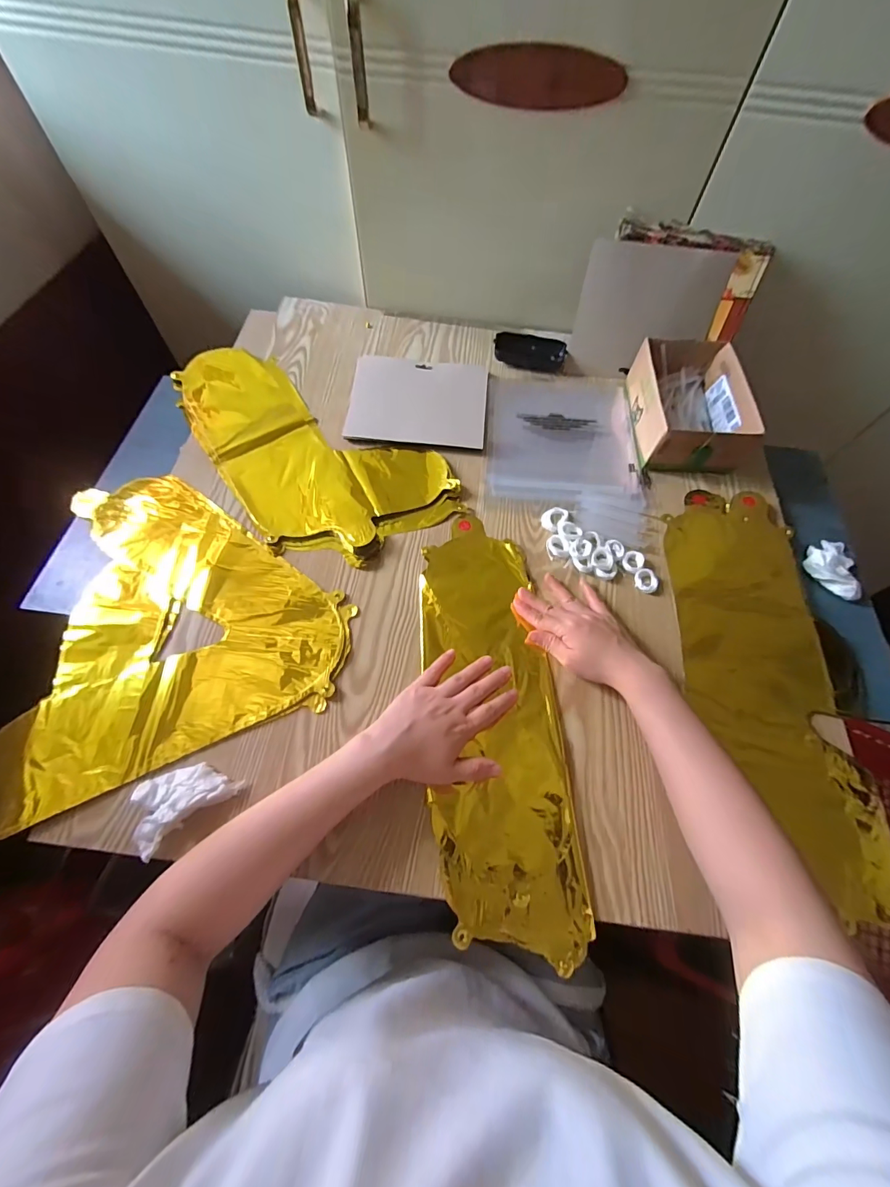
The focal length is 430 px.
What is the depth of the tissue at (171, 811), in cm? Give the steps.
Edges: (140, 859), (244, 781)
Physical size ≈ 11.4 cm
Apparent size = √((244 - 140)² + (859 - 781)²) = 130 px
Depth = focal length × physical size / apparent size = 430 × 11.4 / 130 = 37.7 cm
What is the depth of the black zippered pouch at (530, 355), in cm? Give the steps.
Edges: (493, 346), (565, 359)
Physical size ≈ 11.4 cm
Apparent size = √((565 - 493)² + (359 - 346)²) = 73 px
Depth = focal length × physical size / apparent size = 430 × 11.4 / 73 = 67.2 cm
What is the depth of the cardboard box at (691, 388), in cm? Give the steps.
Edges: (628, 409), (759, 410)
Physical size ≈ 18.0 cm
Apparent size = √((759 - 628)² + (410 - 409)²) = 131 px
Depth = focal length × physical size / apparent size = 430 × 18.0 / 131 = 59.1 cm
